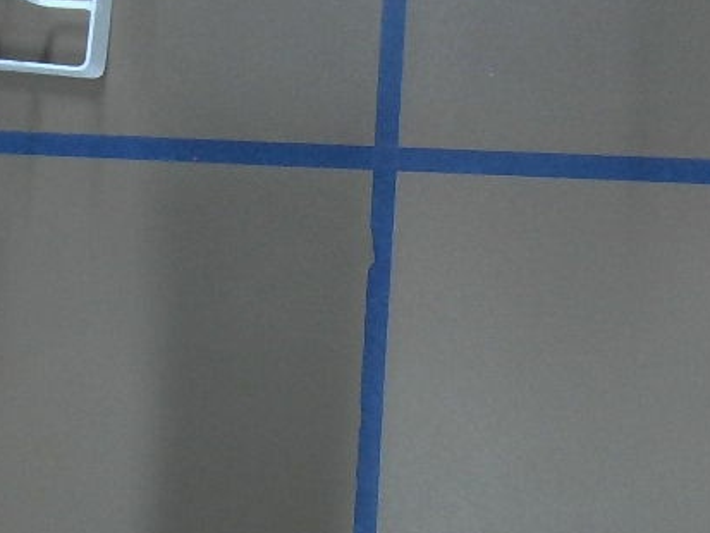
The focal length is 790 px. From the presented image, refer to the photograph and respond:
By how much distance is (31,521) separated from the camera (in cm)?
35.7

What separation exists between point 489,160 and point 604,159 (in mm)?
46

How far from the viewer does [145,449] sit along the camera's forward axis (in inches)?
13.73

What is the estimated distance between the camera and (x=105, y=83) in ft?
1.145

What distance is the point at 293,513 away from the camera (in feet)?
1.111

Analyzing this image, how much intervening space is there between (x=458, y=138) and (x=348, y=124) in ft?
0.151

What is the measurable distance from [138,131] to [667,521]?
0.901ft

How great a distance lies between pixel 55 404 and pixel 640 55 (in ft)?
0.942

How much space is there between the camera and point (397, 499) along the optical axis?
0.332 metres

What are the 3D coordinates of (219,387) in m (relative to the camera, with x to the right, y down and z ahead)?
(-0.058, 0.052, 0.343)

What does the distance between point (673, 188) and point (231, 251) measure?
0.184 m

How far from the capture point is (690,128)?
1.020ft

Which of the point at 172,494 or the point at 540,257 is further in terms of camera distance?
the point at 172,494

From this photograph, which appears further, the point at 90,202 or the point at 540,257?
the point at 90,202

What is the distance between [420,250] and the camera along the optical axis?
1.078 feet

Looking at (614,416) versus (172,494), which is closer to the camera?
(614,416)

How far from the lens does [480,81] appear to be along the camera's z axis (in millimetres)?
324

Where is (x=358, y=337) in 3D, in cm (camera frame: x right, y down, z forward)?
(0.2, 3.0, 33.3)

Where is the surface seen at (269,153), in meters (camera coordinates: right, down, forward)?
(-0.036, -0.047, 0.338)

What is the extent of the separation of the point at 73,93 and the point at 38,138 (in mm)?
25

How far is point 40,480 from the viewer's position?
35.6 centimetres
